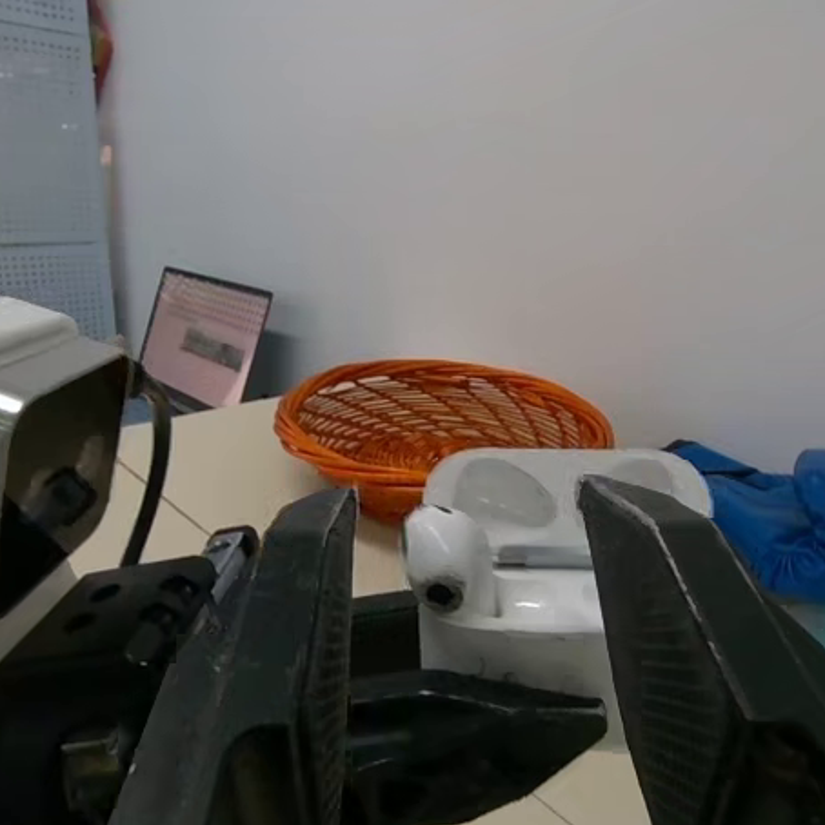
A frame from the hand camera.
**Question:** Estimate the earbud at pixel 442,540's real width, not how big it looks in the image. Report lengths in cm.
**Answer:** 1.5 centimetres

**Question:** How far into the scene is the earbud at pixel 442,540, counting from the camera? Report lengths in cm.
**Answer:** 12.0 centimetres

